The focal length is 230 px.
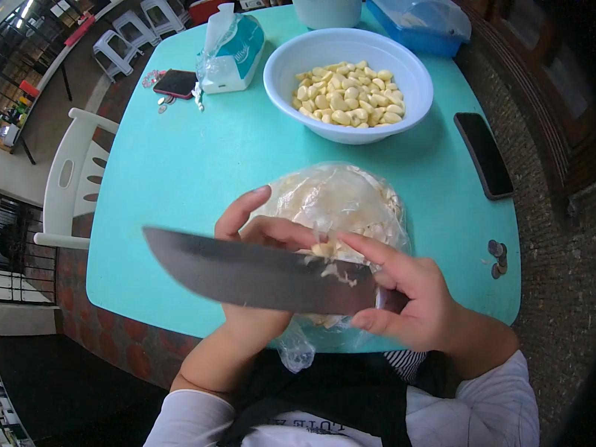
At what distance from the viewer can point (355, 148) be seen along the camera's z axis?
13.21 inches

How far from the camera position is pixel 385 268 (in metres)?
0.16

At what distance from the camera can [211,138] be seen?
0.39 m

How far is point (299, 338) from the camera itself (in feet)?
0.71

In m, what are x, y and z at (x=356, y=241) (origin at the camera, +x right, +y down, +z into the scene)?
(0.044, 0.013, 0.167)

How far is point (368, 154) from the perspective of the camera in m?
0.33

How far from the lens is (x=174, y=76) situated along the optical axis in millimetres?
438

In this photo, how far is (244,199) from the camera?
0.480 feet

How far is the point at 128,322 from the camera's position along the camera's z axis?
39.24 inches

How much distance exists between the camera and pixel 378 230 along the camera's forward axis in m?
0.25
